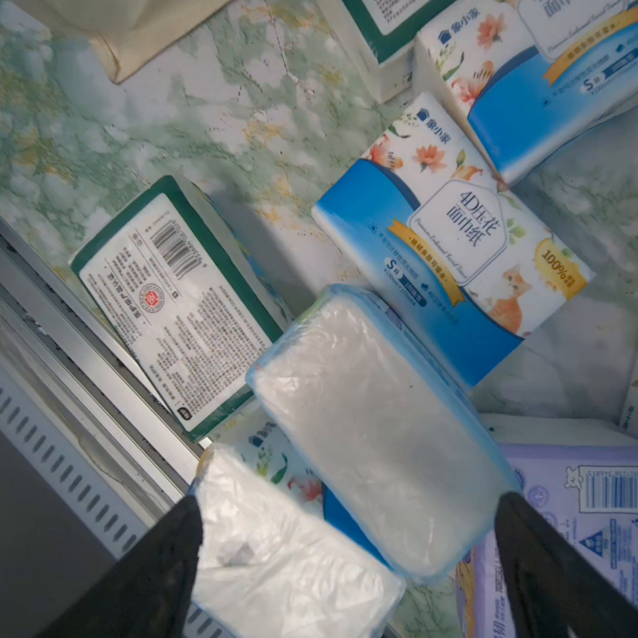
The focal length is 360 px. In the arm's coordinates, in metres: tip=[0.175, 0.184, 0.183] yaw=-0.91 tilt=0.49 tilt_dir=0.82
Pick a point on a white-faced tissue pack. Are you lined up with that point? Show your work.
White-faced tissue pack: pixel (372, 430)
Going straight down, the gripper lands at: (350, 458)
Gap right in the picture ~ 0.008 m
Gap up in the picture ~ 0.010 m
Picture right, in the arm's axes = (cos(yaw), sin(yaw)) = (cos(-0.91), sin(-0.91)) = (0.614, -0.790)
Picture up, in the arm's axes = (-sin(yaw), cos(yaw)) = (0.790, 0.614)
Move = gap right * picture right + gap up * picture up = 0.008 * (0.614, -0.790) + 0.010 * (0.790, 0.614) = (0.013, 0.000) m
New position = tip + move = (0.175, 0.184) + (0.013, 0.000) = (0.188, 0.184) m
Distance to move = sqrt(0.013**2 + 0.000**2) = 0.013 m
Lined up (within 0.02 m)? 0.013 < 0.02, so yes
